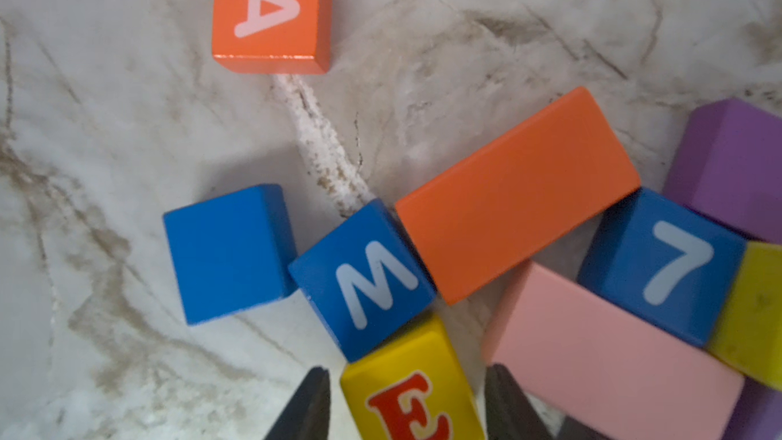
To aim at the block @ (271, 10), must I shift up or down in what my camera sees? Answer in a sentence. For pointing at the block @ (271, 10), the required shift in the wrist image is up.
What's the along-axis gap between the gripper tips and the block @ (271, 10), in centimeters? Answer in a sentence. The block @ (271, 10) lies ahead of the gripper tips, along the gripper axis, by 5 centimeters.
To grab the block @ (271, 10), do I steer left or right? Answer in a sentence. Relative to my fingers, the block @ (271, 10) is on my left.
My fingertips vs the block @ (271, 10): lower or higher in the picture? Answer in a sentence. The fingertips are lower in the picture.
